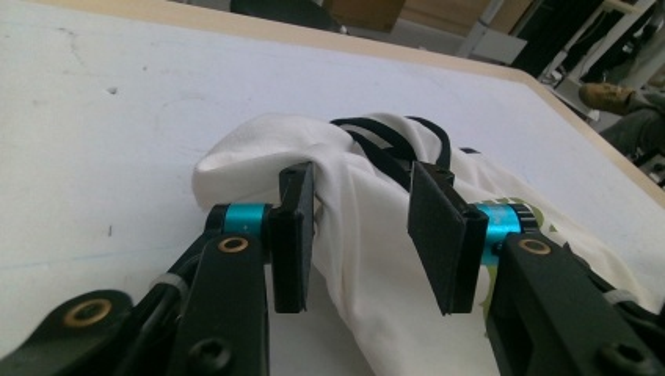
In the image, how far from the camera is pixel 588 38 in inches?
101.48

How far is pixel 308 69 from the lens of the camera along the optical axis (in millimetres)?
304

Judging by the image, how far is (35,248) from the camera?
134 millimetres

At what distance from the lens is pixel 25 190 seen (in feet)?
0.485

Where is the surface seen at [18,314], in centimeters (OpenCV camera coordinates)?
(-11.1, 4.5, 11.9)

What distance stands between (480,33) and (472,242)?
2143 mm

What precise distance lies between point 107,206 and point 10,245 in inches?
1.40

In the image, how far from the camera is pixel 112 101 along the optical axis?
199mm

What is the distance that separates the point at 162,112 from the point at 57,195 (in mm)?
77

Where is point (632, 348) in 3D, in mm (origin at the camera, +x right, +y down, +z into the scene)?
(43, 23, 48)

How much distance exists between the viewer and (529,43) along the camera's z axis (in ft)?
3.917

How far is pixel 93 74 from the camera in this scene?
0.685 feet

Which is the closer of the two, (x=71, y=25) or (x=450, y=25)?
(x=71, y=25)

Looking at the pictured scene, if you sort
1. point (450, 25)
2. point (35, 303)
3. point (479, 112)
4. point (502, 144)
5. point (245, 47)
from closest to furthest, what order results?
point (35, 303) → point (245, 47) → point (502, 144) → point (479, 112) → point (450, 25)

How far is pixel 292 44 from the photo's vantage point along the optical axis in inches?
12.84

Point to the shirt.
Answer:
(369, 259)

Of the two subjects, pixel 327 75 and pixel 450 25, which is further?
pixel 450 25
